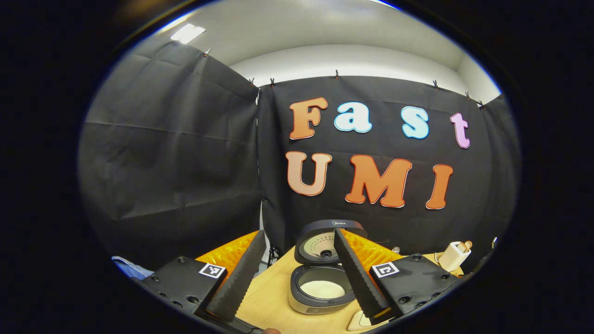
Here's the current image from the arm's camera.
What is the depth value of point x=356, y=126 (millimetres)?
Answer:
831 mm from the camera.
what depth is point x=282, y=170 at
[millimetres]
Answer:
1098 mm.
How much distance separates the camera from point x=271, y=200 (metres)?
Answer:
Point x=271, y=200 sits about 1.112 m away.
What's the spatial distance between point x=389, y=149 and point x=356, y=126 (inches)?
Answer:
My estimate is 10.1 in.
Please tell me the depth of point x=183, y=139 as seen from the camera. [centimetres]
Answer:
Close to 55.4 cm.
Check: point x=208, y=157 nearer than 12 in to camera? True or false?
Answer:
False
